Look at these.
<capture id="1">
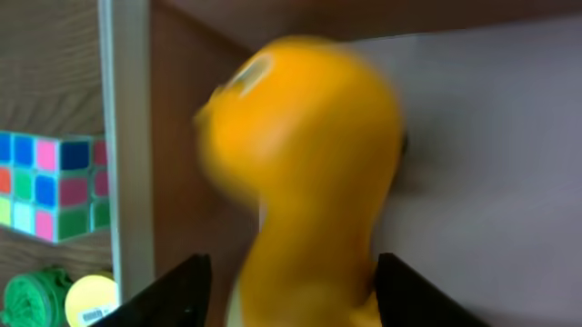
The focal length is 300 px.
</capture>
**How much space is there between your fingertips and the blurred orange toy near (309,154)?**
roughly 3.9 centimetres

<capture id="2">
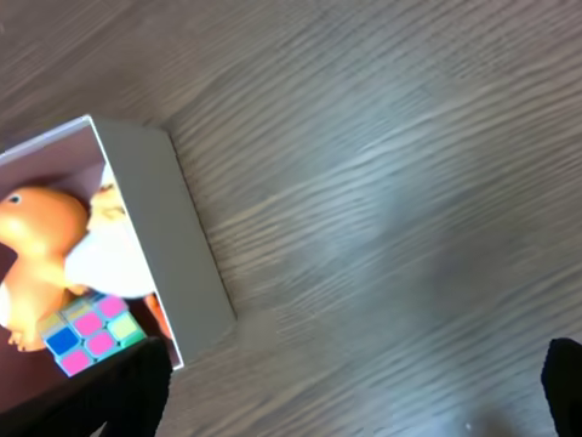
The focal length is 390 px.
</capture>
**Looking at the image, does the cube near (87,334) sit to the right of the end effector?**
no

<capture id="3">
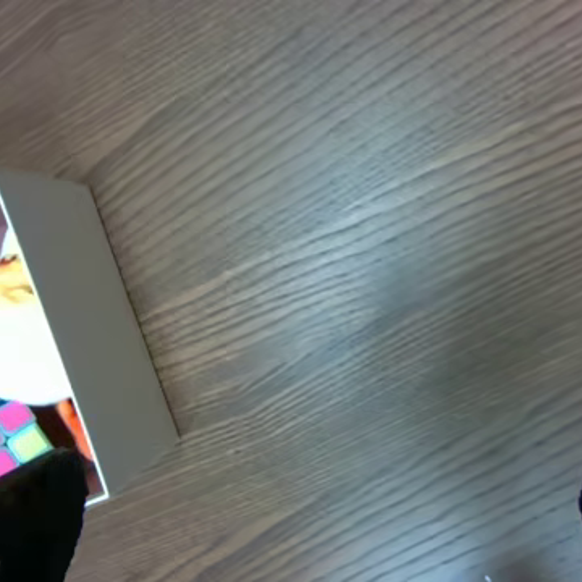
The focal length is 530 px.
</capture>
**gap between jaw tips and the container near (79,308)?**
roughly 25.8 centimetres

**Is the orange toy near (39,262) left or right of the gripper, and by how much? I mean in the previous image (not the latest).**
left: 26.3 centimetres

